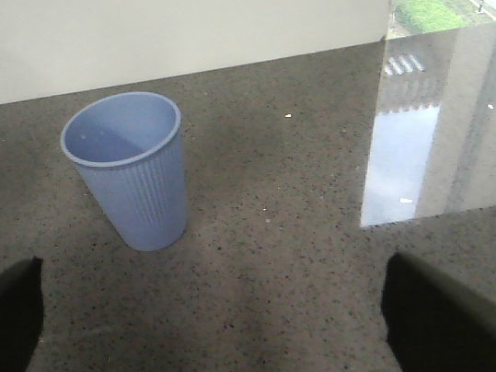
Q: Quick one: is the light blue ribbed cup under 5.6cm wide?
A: No
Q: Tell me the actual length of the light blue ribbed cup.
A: Approx. 11.6cm
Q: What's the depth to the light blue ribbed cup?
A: Approx. 34.7cm
